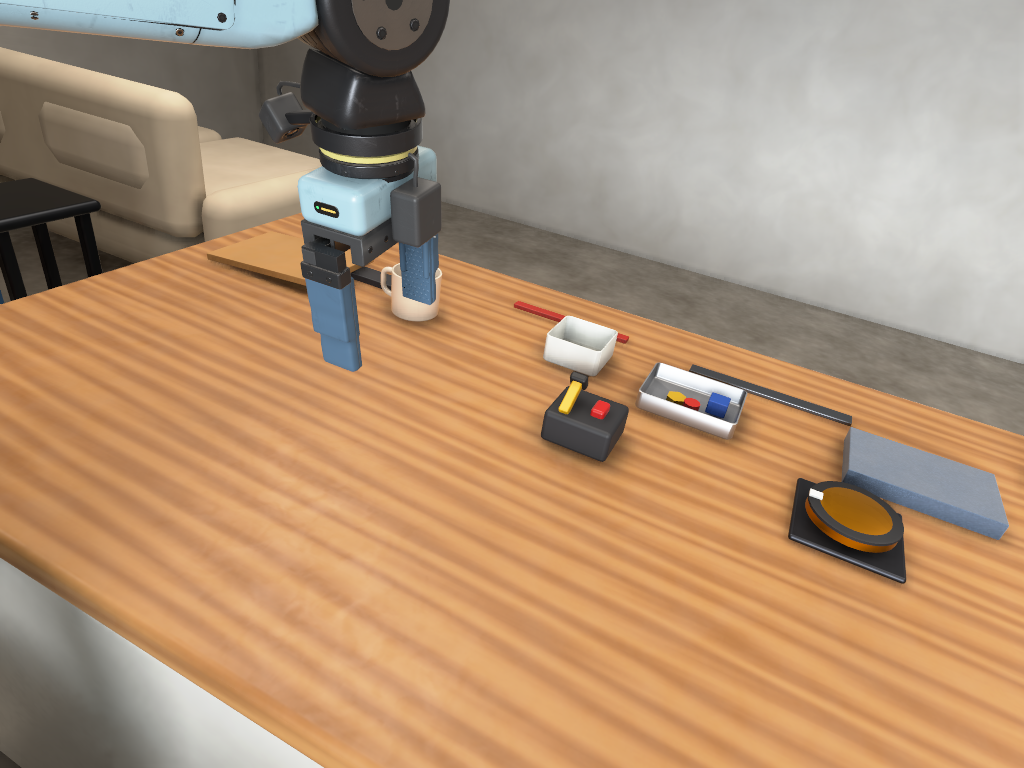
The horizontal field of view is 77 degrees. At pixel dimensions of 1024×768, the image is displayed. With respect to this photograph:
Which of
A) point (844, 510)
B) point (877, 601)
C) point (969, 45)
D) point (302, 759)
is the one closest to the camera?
point (302, 759)

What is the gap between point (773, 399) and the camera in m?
1.21

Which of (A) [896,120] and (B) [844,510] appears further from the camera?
(A) [896,120]

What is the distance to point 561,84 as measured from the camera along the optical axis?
14.283ft

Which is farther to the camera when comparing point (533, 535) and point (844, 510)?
point (844, 510)

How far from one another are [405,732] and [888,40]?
165.79 inches

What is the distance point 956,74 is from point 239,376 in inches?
158.46

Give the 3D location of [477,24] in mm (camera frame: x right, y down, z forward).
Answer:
(-237, -2467, 4430)

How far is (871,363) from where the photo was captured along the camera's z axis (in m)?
3.60

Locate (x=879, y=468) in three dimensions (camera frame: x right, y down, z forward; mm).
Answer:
(575, 132, 1010)

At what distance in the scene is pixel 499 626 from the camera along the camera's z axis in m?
0.71

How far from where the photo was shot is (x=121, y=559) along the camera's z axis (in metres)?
0.72

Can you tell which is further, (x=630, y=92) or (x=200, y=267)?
(x=630, y=92)

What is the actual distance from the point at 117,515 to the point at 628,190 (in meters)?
4.18

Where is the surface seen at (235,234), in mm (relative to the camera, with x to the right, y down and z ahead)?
(-671, -363, 1566)

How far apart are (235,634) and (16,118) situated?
9.639 ft

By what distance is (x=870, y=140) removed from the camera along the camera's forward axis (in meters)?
3.72

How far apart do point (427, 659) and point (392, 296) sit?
2.604 ft

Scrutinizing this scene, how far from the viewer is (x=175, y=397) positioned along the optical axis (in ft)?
3.23

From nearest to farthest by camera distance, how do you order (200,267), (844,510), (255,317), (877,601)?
(877,601)
(844,510)
(255,317)
(200,267)

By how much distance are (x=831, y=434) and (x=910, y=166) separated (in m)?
3.36

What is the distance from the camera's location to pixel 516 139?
4.66 m

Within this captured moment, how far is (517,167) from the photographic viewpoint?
186.81 inches
